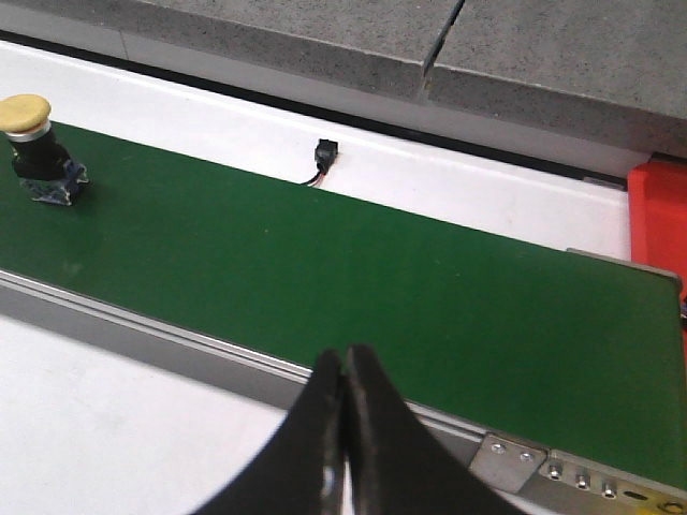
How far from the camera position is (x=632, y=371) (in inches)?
12.56

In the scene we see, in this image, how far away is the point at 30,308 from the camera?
38.4cm

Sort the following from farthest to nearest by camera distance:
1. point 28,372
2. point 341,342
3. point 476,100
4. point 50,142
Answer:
point 476,100, point 28,372, point 50,142, point 341,342

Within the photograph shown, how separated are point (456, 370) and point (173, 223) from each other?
223mm

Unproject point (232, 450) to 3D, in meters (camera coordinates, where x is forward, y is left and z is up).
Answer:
(0.351, 0.071, -0.135)

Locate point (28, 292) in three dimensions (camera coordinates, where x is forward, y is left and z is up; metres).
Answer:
(0.363, 0.213, -0.032)

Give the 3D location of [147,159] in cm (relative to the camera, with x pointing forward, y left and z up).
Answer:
(43.2, 15.7, 7.0)

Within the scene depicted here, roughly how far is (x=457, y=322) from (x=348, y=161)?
25.3cm

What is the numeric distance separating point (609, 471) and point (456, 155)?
34.4 cm

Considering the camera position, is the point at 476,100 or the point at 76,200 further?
the point at 476,100

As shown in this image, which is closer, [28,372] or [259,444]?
[259,444]

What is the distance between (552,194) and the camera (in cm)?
51.4

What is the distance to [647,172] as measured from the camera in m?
0.49

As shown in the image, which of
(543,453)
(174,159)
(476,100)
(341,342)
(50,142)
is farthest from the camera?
(476,100)

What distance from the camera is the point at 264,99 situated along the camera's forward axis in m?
0.61

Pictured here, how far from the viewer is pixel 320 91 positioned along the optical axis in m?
0.57

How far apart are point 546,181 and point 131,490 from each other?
1.453 feet

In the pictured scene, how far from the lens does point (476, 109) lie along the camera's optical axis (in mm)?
504

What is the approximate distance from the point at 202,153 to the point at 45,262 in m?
0.22

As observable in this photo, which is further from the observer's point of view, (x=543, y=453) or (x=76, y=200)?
(x=76, y=200)

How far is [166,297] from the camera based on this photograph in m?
0.34

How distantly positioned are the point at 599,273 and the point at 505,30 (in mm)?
288

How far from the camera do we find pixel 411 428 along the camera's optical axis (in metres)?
0.08
